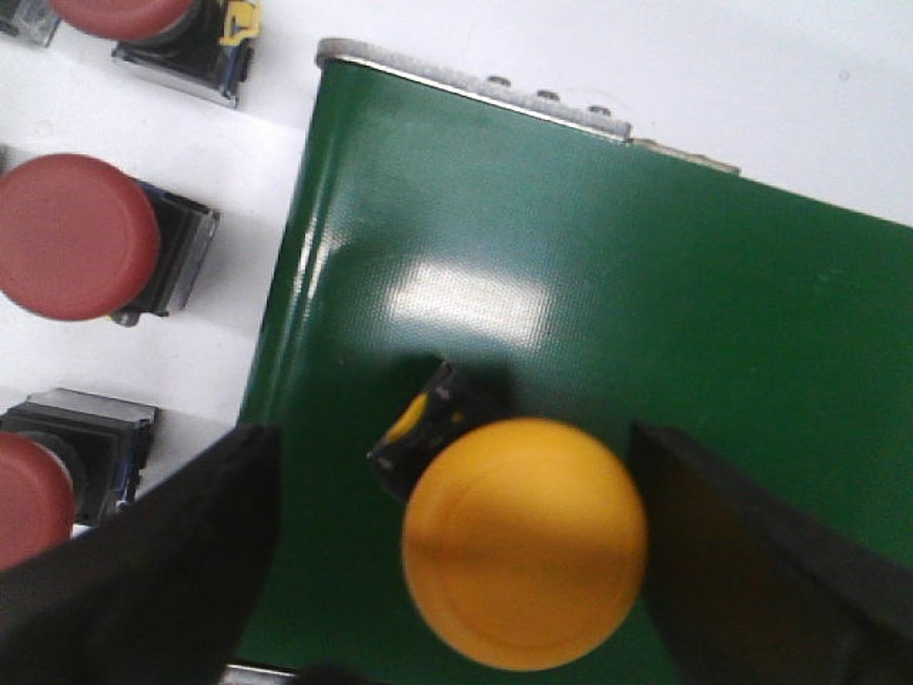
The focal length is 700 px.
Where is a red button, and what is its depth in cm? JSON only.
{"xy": [77, 220], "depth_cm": 15.9}
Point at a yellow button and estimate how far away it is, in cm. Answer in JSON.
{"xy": [524, 528], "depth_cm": 10.5}
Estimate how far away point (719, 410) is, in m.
0.188
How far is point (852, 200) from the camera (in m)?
0.267
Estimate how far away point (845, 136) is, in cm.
26.5
